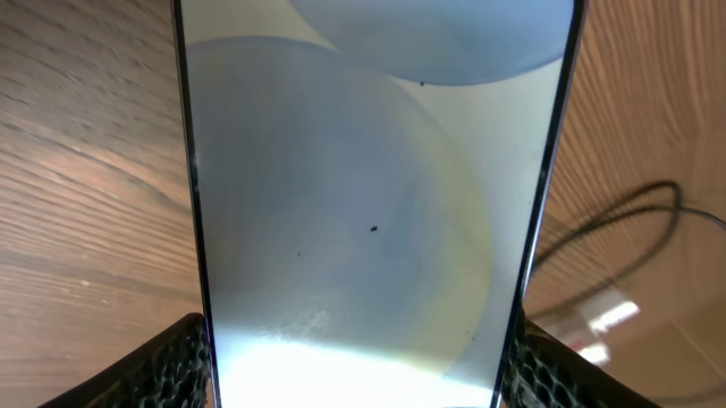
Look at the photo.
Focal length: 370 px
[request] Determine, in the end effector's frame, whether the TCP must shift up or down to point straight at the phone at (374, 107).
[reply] up
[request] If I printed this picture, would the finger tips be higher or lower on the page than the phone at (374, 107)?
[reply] lower
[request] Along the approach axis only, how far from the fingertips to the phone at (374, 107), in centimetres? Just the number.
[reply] 0.6
